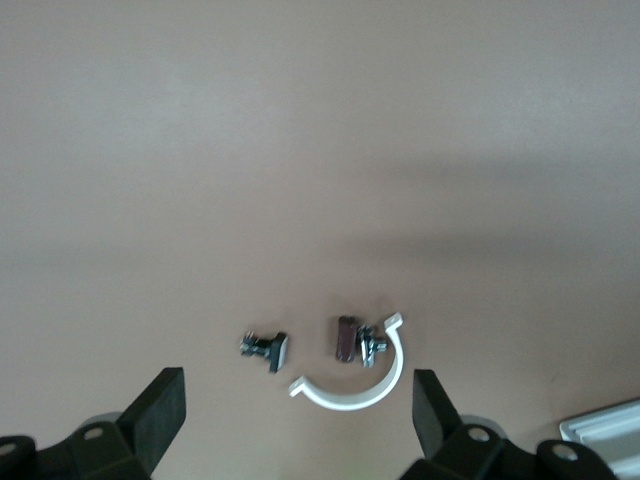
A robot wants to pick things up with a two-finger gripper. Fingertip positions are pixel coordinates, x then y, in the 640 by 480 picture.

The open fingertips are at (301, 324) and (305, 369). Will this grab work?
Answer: No

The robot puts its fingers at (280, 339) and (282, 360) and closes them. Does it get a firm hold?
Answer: No

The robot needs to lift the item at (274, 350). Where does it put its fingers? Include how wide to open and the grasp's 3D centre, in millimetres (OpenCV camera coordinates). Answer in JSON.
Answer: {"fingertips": [[269, 323], [270, 376]], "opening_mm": 88, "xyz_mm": [-78, 155, 566]}

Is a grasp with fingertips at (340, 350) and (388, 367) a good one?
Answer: No

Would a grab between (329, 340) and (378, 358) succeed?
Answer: Yes

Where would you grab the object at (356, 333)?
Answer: [[330, 326], [383, 354]]

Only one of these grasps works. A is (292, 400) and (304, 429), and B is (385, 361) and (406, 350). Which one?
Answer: B

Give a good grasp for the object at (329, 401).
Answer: [[375, 367], [401, 388]]

